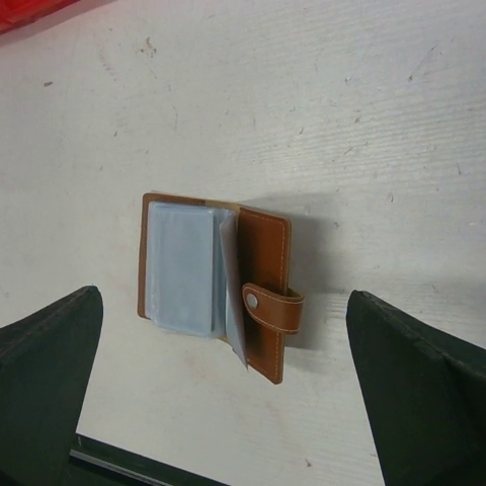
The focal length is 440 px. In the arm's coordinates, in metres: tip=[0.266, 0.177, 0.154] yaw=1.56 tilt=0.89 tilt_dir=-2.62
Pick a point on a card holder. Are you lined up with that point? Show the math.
Card holder: pixel (268, 304)
Going straight down, the gripper lands at: (352, 244)
Offset right in the picture ≈ -0.032 m
Offset up in the picture ≈ -0.030 m
Picture right, in the arm's axes = (cos(yaw), sin(yaw)) = (cos(1.56), sin(1.56)) = (0.011, 1.000)
Picture up, in the arm's axes = (-sin(yaw), cos(yaw)) = (-1.000, 0.011)
Move = offset right × picture right + offset up × picture up = -0.032 × (0.011, 1.000) + (-0.030) × (-1.000, 0.011) = (0.030, -0.032) m
Goal = tip + move = (0.266, 0.177) + (0.030, -0.032) = (0.296, 0.145) m
Distance to move = √(0.030² + (-0.032)²) = 0.044 m
Lined up (within 0.02 m)? 0.044 ≥ 0.02, so no
